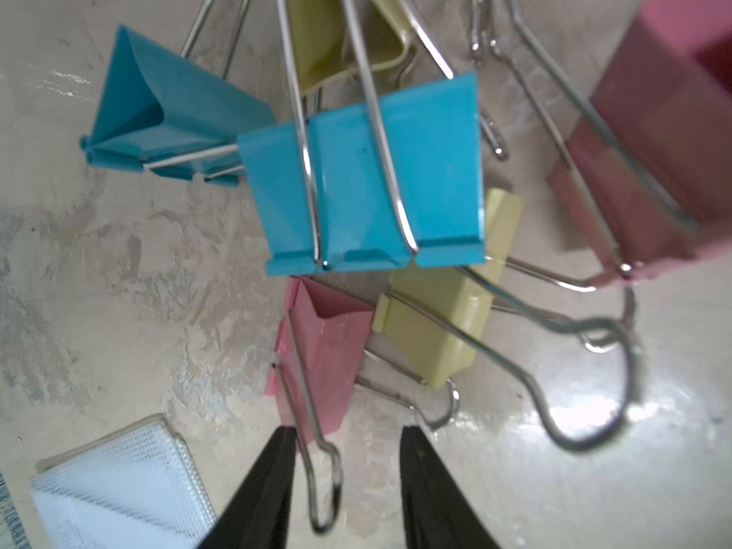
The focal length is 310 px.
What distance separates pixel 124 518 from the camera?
0.18 m

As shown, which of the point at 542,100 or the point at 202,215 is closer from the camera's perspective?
the point at 542,100

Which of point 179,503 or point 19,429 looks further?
point 19,429

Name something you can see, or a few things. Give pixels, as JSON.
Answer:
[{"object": "pink clip", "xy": [324, 351]}]

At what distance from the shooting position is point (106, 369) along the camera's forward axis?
6.30 inches

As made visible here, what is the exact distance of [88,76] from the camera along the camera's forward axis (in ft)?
0.41

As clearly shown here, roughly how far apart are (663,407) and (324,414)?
102 millimetres

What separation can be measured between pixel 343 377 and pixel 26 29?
204 mm

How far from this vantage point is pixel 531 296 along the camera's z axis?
0.307 feet

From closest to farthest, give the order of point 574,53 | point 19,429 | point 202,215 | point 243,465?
point 574,53, point 202,215, point 243,465, point 19,429

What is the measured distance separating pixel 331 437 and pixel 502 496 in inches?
2.48

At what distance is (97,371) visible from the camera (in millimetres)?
163

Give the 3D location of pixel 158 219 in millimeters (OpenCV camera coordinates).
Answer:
(-91, -23, 129)

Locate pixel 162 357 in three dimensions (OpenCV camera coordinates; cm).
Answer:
(-9.9, 3.8, 14.5)

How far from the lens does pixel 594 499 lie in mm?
101

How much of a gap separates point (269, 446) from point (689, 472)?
11.7cm

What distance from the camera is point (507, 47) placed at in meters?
0.08

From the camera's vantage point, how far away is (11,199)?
6.17 inches
